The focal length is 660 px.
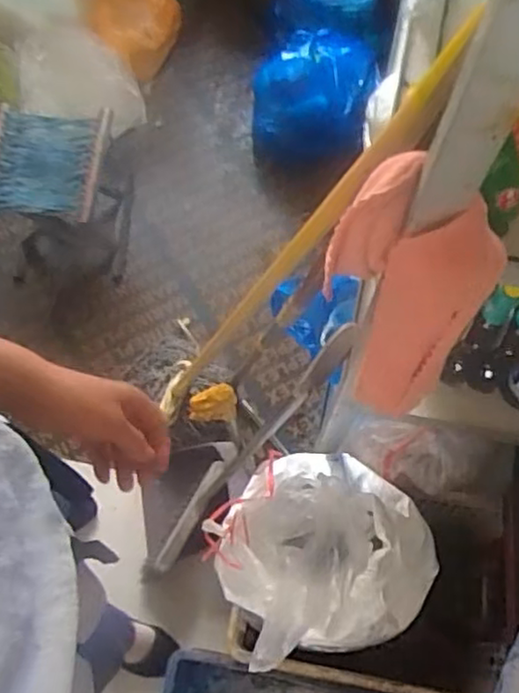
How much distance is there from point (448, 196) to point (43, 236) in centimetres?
135.8

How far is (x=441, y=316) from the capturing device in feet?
1.753

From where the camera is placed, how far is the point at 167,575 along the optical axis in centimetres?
135.2

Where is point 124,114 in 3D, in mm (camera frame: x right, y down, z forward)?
(-339, -584, 1668)

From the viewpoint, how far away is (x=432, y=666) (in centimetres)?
117.2

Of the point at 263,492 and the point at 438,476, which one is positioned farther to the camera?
the point at 438,476

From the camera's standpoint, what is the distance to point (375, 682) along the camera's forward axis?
1.043 metres

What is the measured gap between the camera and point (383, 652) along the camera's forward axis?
1217 millimetres

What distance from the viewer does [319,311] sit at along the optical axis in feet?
3.977

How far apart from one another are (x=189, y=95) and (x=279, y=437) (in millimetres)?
1001

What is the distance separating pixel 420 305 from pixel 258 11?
1628mm

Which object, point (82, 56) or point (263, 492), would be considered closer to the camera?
point (263, 492)

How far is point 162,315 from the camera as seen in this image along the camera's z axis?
158.9 centimetres

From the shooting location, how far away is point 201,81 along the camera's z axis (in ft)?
6.060

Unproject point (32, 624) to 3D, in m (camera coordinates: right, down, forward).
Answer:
(-0.117, 0.145, 0.345)

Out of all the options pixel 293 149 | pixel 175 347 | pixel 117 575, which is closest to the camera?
pixel 117 575

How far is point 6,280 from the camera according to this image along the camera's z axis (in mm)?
1679

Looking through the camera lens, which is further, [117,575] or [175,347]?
[175,347]

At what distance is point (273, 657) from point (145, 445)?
1.201 feet

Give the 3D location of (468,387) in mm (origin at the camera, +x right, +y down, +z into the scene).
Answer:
(291, 57, 905)

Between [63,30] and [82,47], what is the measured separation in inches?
2.10

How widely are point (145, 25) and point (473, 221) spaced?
150.0cm

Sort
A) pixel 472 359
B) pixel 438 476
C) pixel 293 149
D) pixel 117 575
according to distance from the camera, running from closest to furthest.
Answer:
pixel 472 359 → pixel 438 476 → pixel 117 575 → pixel 293 149
